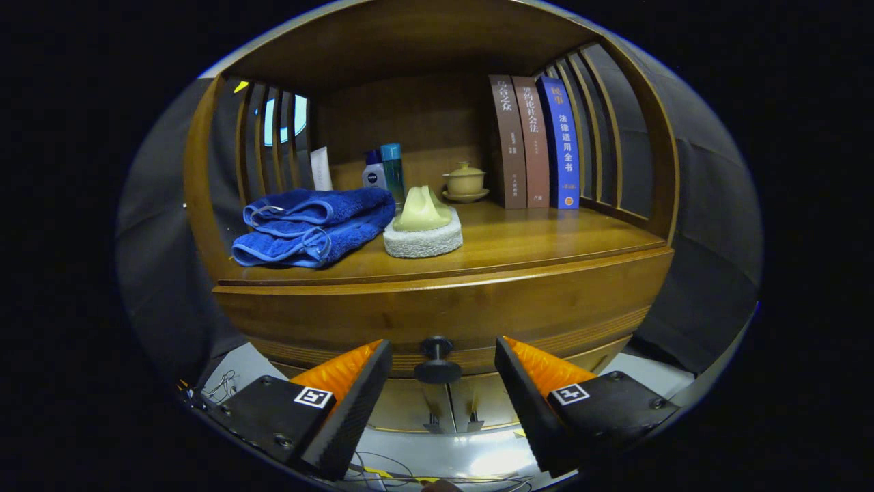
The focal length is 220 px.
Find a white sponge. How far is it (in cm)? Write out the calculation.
Pixel: (423, 239)
Endpoints: (385, 245), (460, 227)
Apparent size = √((460 - 385)² + (245 - 227)²) = 77 px
Actual size ≈ 6.8 cm
Distance = focal length × actual size / apparent size = 220 × 6.8 / 77 = 19.4 cm
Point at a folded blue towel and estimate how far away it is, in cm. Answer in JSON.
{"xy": [311, 225], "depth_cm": 20.0}
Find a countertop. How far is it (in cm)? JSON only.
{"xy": [546, 239], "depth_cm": 19.7}
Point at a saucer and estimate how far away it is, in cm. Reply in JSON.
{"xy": [466, 197], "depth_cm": 38.0}
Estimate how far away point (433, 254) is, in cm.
18.6
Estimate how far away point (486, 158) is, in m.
0.423
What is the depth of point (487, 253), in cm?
18.3
